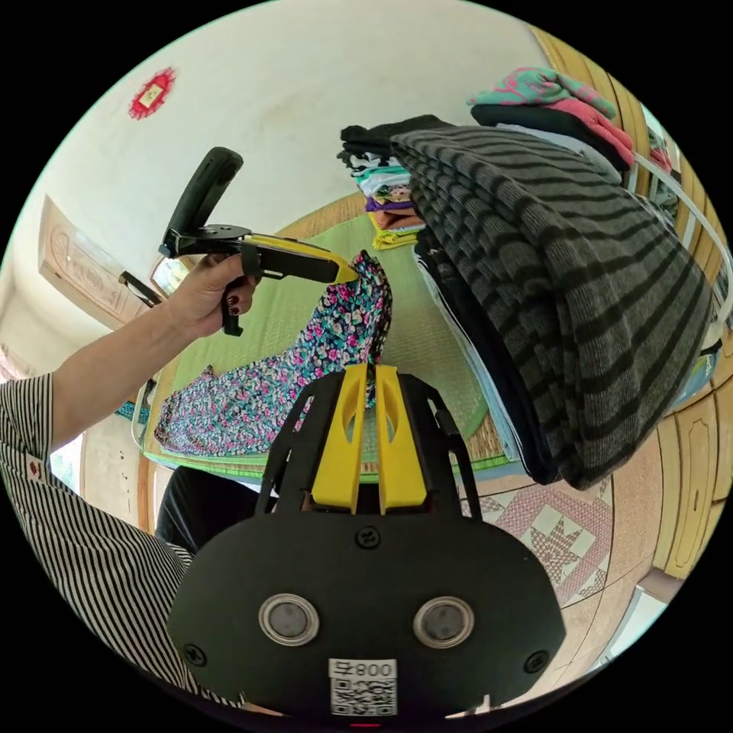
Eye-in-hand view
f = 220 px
Which is further into the scene, the point at (427, 454) or the point at (372, 187)?
[A] the point at (372, 187)
[B] the point at (427, 454)
A
Which is further into the scene, the point at (300, 468) or the point at (296, 188)?
[A] the point at (300, 468)
[B] the point at (296, 188)
B
Which is further into the scene, the point at (247, 340) or the point at (395, 456)?
[A] the point at (395, 456)
[B] the point at (247, 340)
B
At what distance from the camera does the point at (319, 209) appear?
[A] 79 centimeters
[B] 160 centimeters
A
What is the Euclidean distance between the point at (300, 468) and the point at (372, 187)?
[A] 99 centimeters
[B] 45 centimeters
B
